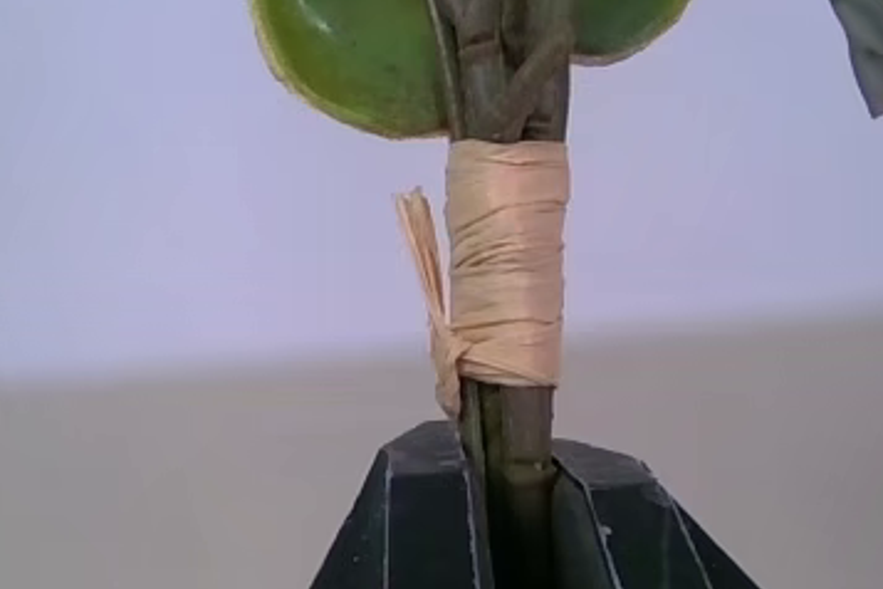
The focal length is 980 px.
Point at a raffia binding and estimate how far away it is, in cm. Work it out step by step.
Position in the image: (503, 261)
Opposite edges: (472, 141), (525, 385)
Size in the image = sqrt((525 - 472)^2 + (385 - 141)^2) = 250 px
Real size ≈ 2.3 cm
Distance from the camera = focal length * real size / size in the image = 980 * 2.3 / 250 = 9.0 cm
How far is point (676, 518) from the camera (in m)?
0.076
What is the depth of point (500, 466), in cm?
8.9
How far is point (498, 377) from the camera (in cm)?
8.8
